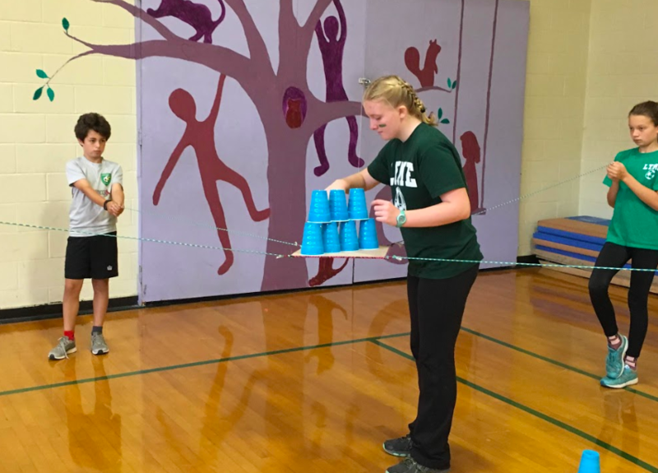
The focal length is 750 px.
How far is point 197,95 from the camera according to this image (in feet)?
16.6

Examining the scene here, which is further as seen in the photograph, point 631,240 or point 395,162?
point 631,240

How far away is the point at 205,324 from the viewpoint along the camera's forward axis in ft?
15.5

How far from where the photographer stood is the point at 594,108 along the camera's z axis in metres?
6.90

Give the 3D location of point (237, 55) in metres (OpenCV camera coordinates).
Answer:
(-0.63, -1.24, 5.18)

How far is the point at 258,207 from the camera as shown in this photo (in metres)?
5.40

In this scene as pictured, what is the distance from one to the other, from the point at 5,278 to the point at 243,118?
1.87 meters

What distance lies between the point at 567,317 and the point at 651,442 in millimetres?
1997

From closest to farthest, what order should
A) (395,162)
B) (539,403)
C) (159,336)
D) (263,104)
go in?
(395,162), (539,403), (159,336), (263,104)

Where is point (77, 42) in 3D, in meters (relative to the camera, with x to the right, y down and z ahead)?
(-1.57, -1.21, 4.70)

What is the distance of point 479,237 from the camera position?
6.48m

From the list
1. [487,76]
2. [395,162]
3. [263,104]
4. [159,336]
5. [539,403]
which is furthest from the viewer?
[487,76]

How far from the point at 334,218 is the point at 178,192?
223 centimetres

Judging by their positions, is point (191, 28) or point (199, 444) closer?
point (199, 444)

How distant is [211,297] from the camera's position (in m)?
5.32

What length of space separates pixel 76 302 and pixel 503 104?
3.98 metres

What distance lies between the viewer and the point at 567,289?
593 centimetres

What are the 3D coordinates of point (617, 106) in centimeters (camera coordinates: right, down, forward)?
(255, -115, 667)

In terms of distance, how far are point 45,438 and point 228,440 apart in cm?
73

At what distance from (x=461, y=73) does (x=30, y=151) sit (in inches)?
134

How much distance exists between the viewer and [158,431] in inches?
122

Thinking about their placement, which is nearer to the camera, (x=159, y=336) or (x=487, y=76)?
(x=159, y=336)

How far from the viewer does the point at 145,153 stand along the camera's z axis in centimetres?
496
